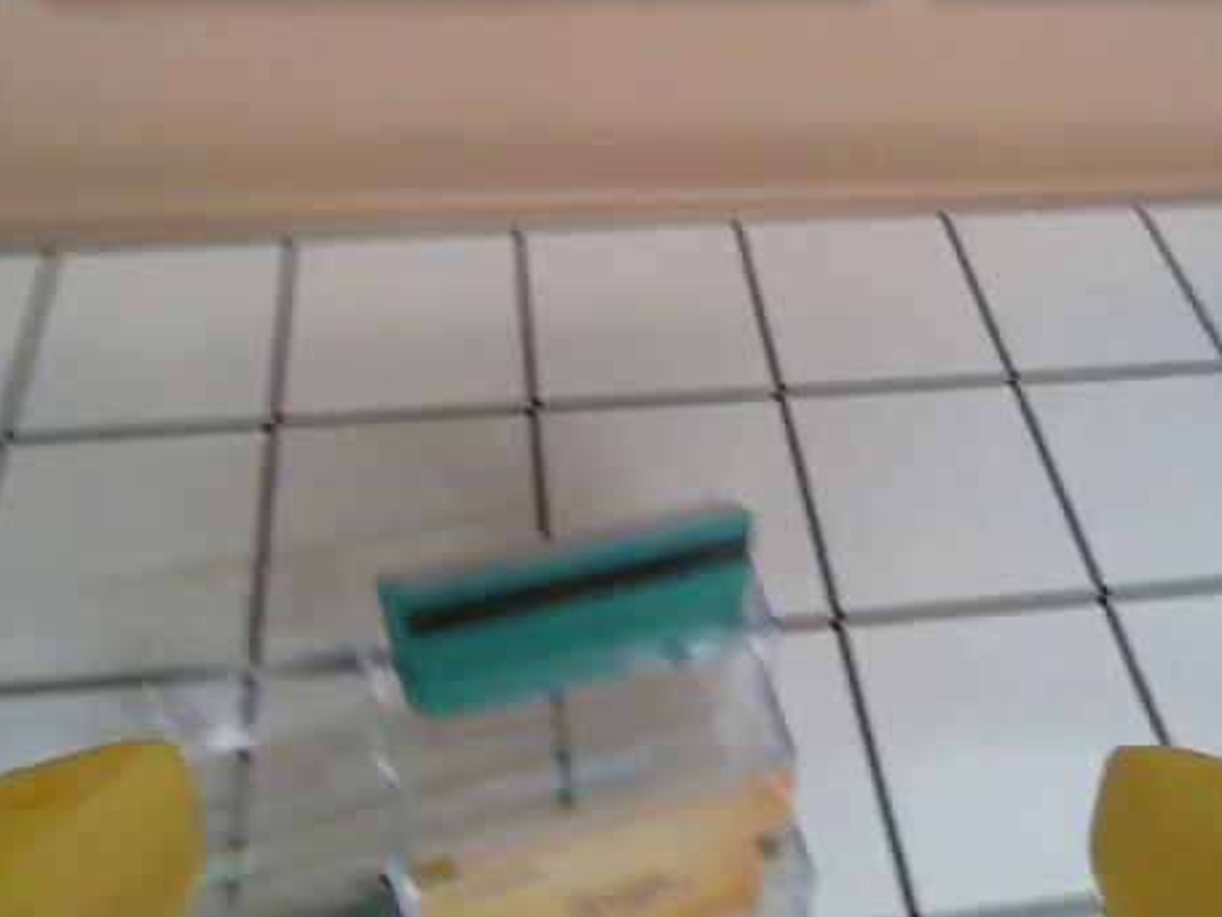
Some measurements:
(1) Can you estimate how long the teal credit card @ x=518, y=628 is, in millimeters? Just the number.
Solution: 89
